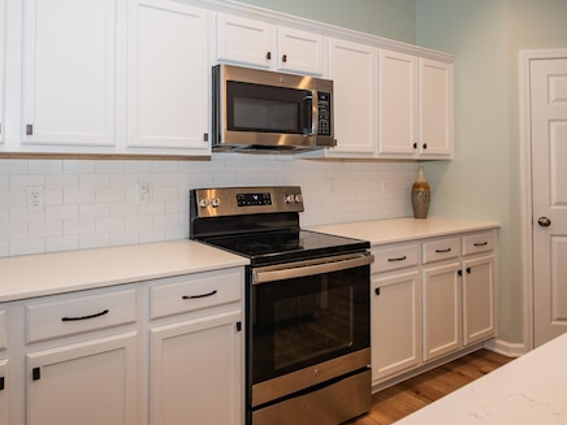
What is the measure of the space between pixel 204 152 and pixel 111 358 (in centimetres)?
109

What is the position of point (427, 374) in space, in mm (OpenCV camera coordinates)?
(931, 1065, 2981)

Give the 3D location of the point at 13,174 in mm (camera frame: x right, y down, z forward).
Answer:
(-1224, -171, 1964)

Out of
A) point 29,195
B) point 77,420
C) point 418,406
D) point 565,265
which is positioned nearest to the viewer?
point 77,420

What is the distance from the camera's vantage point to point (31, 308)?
4.72ft

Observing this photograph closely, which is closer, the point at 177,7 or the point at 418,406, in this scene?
the point at 177,7

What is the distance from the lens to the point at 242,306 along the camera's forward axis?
1.96 m

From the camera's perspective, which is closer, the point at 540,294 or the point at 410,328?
the point at 410,328

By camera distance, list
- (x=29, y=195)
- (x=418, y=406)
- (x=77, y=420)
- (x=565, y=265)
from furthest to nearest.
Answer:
(x=565, y=265), (x=418, y=406), (x=29, y=195), (x=77, y=420)

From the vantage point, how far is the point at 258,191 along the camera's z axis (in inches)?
105

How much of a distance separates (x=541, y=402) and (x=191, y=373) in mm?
1363

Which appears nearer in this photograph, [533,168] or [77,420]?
[77,420]

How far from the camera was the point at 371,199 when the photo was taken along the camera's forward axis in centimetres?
347

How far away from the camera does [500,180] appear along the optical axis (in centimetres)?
336

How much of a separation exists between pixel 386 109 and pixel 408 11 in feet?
4.08

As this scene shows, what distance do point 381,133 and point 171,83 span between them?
151 cm

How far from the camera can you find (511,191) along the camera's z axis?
10.9ft

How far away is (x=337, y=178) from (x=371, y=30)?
1196 mm

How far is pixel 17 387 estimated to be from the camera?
142 cm

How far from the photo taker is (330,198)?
3202mm

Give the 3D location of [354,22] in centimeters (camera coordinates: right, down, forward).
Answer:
(51, -139, 341)

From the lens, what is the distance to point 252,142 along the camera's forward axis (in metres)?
2.30

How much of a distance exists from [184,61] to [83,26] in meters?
0.47
